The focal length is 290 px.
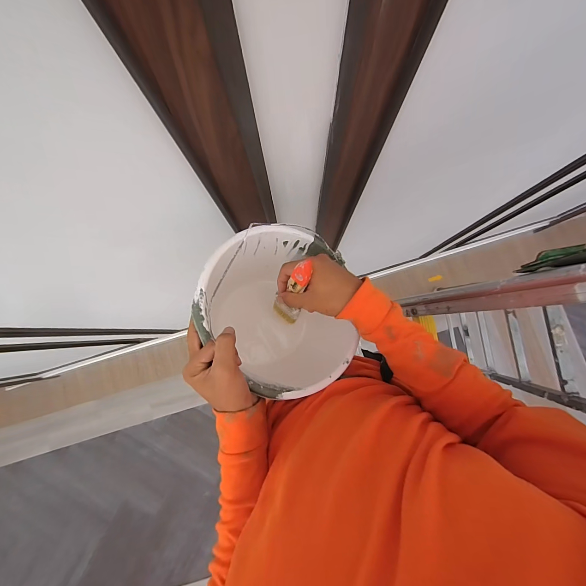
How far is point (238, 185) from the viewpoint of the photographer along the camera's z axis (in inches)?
19.11

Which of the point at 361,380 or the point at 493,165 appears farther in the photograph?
the point at 493,165

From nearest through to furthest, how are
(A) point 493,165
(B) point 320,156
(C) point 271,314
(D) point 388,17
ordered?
1. (D) point 388,17
2. (B) point 320,156
3. (C) point 271,314
4. (A) point 493,165

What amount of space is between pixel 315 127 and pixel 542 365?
1.085 m

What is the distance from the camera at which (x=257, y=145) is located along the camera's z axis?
1.291 ft

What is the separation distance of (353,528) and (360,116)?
46.1 cm

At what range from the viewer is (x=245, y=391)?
0.350m

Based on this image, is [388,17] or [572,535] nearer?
[572,535]

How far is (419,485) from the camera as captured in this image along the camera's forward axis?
20.9 centimetres

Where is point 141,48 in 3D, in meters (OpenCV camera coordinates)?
(-0.126, -0.204, 0.245)

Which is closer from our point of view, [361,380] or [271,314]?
[361,380]

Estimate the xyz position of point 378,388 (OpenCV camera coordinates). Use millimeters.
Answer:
(117, 132, 405)

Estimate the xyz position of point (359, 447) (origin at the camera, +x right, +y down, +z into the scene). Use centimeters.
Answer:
(6.1, 14.1, 26.7)

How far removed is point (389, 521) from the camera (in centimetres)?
19.0

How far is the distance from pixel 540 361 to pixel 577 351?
0.824 feet

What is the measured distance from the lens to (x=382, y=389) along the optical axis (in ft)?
1.320

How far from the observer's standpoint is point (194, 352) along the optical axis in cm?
37.3

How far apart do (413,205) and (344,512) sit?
160.4 cm

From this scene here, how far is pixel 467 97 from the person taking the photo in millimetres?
1076

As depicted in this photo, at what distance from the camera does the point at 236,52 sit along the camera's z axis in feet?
0.862

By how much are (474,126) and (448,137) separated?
10.0 cm

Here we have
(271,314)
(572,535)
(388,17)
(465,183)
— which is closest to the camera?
(572,535)

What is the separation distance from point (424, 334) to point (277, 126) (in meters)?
0.326
